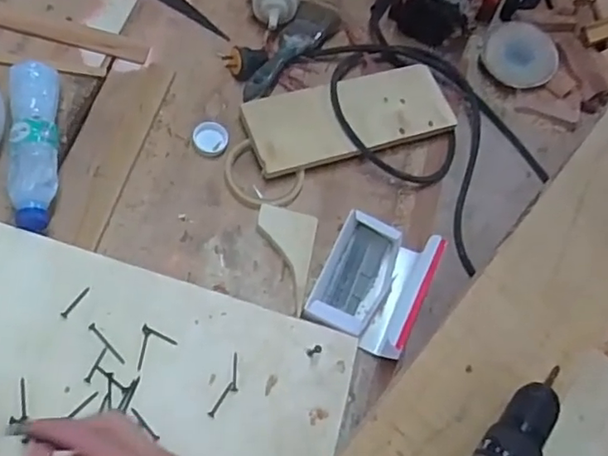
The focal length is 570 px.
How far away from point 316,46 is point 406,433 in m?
0.48

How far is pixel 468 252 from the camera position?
0.71 metres

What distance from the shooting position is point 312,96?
0.70m

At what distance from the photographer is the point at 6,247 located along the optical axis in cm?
54.3

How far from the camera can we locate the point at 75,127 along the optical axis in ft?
2.07

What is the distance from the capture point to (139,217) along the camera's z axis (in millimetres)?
618

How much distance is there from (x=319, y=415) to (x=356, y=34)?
0.50 metres

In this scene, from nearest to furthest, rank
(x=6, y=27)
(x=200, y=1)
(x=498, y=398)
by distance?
(x=498, y=398) → (x=6, y=27) → (x=200, y=1)

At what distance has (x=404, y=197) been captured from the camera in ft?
2.33

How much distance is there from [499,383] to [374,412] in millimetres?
137

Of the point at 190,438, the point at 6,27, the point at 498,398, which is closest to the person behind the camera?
the point at 190,438

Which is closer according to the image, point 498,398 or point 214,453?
point 214,453

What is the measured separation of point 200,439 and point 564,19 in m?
0.73

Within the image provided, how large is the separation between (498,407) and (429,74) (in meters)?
0.41

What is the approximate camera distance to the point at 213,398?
21.45 inches

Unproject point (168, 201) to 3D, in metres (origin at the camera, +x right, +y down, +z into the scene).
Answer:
(-0.153, -0.030, 0.634)

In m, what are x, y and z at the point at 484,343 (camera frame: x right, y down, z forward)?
(0.181, 0.116, 0.601)

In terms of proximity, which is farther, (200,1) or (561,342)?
(200,1)

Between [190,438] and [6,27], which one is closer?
[190,438]

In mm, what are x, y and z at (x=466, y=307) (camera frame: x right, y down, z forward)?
(165, 81, 604)

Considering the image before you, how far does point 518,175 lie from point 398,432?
381mm

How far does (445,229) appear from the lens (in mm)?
702

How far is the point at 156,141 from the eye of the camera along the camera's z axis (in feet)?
2.15
